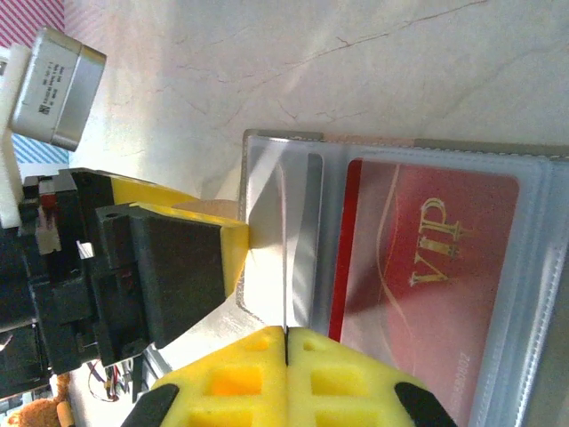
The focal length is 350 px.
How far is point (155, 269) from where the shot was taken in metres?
0.137

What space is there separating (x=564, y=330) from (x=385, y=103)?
88 mm

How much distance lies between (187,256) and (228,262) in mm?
21

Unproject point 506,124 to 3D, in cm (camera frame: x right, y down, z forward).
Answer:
(6.5, -2.6, 10.0)

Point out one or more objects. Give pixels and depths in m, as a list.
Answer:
- red card [419, 259]: 0.112 m

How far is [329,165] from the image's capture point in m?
0.139

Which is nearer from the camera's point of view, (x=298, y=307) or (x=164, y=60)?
(x=298, y=307)

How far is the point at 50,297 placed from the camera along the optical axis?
12.9cm

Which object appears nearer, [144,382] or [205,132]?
[205,132]

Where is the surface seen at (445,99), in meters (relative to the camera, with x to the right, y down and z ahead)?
(0.054, -0.037, 0.112)

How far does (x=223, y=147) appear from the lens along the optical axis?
0.698ft

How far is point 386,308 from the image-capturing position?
122 mm

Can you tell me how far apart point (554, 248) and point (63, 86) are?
0.175 m

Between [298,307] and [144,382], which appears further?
[144,382]

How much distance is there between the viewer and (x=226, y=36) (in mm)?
201

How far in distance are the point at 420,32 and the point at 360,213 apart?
65mm

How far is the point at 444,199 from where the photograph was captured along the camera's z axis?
0.105 metres

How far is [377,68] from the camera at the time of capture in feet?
0.427
